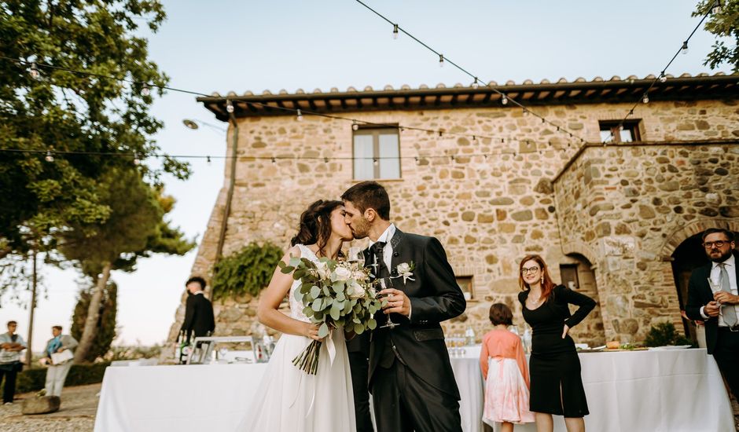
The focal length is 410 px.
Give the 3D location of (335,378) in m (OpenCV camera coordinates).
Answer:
(-0.18, 0.87, 2.23)

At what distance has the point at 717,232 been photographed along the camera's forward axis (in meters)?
3.52

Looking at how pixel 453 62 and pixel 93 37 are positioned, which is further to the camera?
pixel 93 37

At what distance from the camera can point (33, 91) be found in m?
6.88

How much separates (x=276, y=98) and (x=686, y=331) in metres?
8.90

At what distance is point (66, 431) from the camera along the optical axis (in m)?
5.25

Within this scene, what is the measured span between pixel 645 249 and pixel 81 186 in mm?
9870

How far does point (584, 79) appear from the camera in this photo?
27.7 ft

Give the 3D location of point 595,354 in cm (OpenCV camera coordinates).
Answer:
(197, 121, 361)

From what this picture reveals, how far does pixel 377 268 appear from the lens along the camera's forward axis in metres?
2.22

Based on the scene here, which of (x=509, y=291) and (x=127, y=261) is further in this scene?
(x=127, y=261)

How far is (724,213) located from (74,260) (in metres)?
17.5

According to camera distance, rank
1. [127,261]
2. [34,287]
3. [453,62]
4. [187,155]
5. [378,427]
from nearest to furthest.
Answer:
[378,427], [453,62], [187,155], [34,287], [127,261]

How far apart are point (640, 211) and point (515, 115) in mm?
3415

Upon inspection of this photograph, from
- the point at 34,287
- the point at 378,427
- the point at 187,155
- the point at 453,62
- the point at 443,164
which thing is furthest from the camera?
the point at 34,287

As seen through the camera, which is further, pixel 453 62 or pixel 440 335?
pixel 453 62

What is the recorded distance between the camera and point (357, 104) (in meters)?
8.95

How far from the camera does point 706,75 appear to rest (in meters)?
8.27

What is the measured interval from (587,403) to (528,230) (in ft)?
17.0

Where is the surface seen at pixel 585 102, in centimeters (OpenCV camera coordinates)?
(463, -244, 890)

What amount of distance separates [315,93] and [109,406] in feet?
21.8

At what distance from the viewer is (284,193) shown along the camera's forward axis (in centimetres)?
888

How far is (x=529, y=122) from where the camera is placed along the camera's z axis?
29.6 feet
